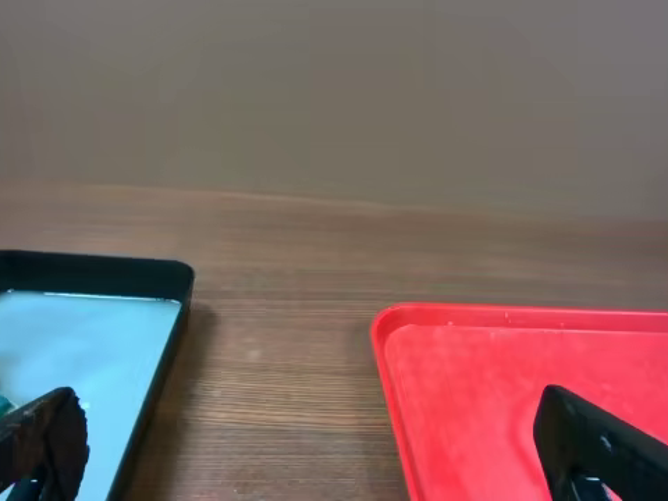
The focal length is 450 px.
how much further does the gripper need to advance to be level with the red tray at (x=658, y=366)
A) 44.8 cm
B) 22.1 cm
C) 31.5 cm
B)
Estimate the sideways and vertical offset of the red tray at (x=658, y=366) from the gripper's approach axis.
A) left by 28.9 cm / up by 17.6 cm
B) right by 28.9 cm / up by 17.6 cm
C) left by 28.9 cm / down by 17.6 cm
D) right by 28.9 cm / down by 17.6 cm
D)
